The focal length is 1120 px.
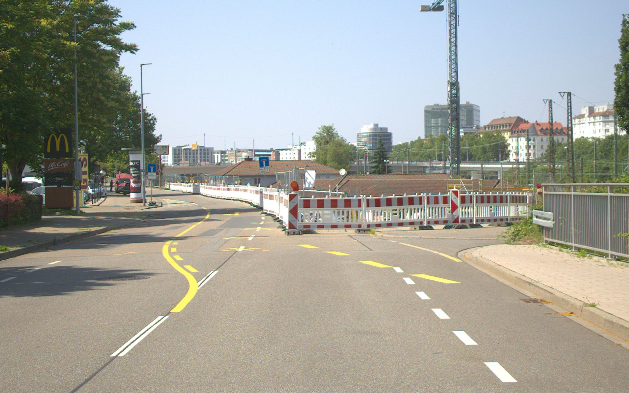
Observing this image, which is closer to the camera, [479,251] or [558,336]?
[558,336]

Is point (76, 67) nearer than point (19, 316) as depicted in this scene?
No

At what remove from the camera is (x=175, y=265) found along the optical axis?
67.7ft

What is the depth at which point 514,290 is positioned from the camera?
1565 centimetres

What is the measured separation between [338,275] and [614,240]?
16.8 feet

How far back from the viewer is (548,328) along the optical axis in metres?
11.7

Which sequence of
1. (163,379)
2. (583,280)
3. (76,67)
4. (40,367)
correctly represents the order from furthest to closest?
(76,67), (583,280), (40,367), (163,379)

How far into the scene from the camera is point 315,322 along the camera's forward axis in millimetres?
12257

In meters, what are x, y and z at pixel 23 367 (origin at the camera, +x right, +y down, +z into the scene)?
(-2.42, 1.46, 9.43)

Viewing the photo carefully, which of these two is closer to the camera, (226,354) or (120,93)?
(226,354)

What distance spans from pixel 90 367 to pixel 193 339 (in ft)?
5.67

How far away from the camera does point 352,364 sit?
937cm

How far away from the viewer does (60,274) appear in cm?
1927

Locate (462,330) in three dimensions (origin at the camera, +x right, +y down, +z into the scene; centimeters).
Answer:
(155, 142, 1156)

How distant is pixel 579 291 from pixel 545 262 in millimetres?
4600

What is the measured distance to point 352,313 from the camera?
13.0 metres

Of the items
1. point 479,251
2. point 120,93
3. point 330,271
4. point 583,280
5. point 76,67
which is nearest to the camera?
point 583,280

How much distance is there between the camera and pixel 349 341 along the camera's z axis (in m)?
10.9

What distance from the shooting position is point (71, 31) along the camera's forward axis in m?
58.4

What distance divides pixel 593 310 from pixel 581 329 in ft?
3.06

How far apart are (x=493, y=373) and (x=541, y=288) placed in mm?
6480

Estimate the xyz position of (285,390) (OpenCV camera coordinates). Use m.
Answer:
(-0.20, 1.45, 8.28)

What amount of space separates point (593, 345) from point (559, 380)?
1.89 m
